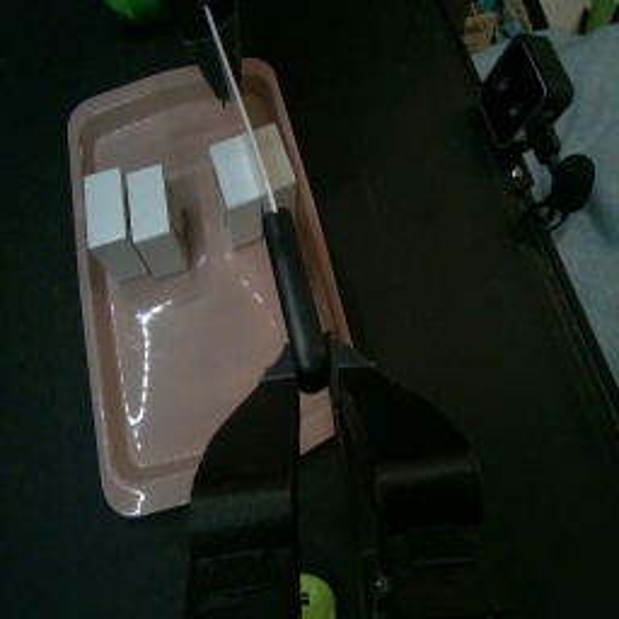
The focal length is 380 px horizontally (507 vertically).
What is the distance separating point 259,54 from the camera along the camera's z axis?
29.6 centimetres

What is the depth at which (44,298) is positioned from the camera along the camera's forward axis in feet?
0.773

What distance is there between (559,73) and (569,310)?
0.373 feet

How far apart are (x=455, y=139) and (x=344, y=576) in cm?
23.8

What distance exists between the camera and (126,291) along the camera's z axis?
0.779ft

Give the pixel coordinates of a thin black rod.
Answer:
[286, 267]

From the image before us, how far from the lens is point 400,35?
0.308m

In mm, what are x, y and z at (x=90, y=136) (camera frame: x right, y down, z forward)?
(-155, -93, 265)

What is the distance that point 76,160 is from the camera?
0.252 metres

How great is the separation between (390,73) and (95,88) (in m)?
0.225

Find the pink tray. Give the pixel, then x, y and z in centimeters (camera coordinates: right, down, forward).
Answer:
[194,412], at (-6.8, 4.4, 22.2)

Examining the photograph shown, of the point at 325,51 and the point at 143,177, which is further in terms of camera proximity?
the point at 325,51

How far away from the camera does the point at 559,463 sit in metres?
0.226

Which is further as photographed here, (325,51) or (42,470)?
(325,51)

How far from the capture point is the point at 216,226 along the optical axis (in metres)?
0.253

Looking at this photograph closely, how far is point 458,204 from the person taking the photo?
26.9 centimetres

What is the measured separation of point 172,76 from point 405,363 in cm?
22.4

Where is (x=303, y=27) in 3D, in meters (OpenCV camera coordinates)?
(-0.006, -0.173, 0.305)
